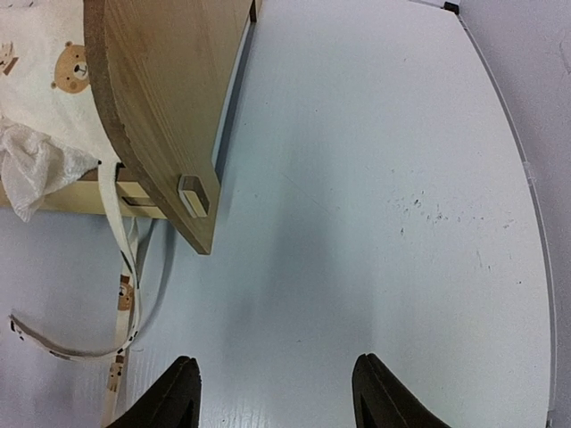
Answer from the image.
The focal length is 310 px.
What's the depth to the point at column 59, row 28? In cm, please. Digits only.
11.2

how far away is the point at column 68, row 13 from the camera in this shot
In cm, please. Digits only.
11.5

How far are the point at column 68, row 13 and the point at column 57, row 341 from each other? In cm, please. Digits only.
25.1

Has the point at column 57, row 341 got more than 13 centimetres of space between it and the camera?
yep

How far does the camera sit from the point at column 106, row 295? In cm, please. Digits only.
22.4

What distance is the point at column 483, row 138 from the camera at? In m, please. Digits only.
0.293

